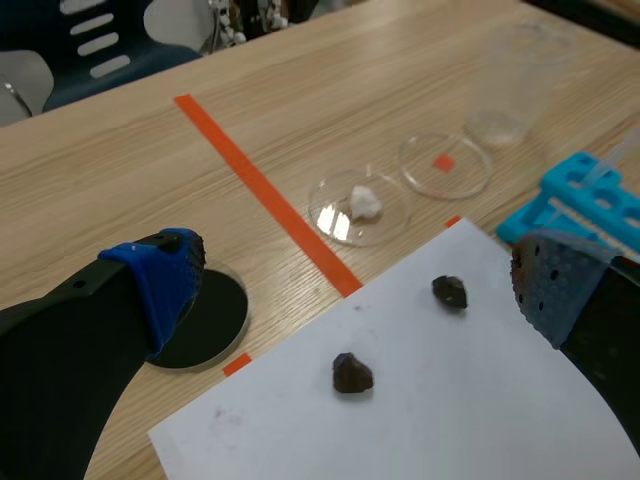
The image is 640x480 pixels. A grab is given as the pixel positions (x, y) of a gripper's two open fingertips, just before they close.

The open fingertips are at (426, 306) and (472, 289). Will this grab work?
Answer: Yes

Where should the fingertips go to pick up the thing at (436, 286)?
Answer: [[424, 303], [472, 290]]

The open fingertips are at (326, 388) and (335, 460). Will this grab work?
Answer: No

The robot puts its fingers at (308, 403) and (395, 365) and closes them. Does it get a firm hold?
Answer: Yes

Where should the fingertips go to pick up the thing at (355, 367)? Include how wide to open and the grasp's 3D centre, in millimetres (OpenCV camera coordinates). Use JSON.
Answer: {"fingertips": [[316, 368], [390, 386]], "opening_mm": 50, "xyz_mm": [20, 86, 261]}

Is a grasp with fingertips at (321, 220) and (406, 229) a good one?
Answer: No

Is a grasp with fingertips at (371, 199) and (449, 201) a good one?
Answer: No

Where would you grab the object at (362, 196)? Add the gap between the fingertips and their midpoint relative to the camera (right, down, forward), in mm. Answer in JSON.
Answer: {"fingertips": [[336, 202], [393, 209]], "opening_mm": 51, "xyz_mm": [37, -37, 353]}

